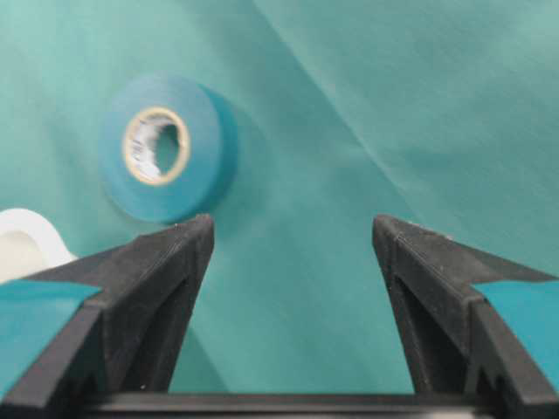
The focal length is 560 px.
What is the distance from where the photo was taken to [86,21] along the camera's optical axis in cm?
30.9

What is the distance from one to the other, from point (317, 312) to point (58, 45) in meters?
0.21

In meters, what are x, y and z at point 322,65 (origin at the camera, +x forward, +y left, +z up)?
(0.252, -0.024, 0.064)

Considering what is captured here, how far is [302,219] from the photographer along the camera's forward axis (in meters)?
0.25

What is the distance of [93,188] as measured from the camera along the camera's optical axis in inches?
11.78

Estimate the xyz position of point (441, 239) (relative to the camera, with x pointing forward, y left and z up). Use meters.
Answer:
(0.136, -0.042, -0.008)

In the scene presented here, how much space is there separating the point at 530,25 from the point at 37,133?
25.9cm

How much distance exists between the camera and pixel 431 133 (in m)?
0.23

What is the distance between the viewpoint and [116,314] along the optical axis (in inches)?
3.82

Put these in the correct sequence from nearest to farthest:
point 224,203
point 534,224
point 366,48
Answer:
point 534,224
point 366,48
point 224,203

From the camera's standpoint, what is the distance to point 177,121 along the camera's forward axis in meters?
0.25

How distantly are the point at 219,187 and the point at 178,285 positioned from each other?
0.384ft

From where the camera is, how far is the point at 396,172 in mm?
235

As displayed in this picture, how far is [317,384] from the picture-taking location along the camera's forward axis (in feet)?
0.80

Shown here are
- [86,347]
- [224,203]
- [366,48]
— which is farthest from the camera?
[224,203]

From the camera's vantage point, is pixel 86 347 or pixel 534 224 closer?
pixel 86 347

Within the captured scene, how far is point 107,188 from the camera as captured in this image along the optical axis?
0.27 metres

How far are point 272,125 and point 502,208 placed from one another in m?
0.11

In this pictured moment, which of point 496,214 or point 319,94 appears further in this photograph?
point 319,94

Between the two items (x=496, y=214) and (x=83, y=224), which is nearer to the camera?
(x=496, y=214)

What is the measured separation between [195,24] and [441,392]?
219mm

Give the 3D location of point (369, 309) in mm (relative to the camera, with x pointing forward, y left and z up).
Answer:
(236, -42, -44)

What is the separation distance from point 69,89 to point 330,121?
0.16m
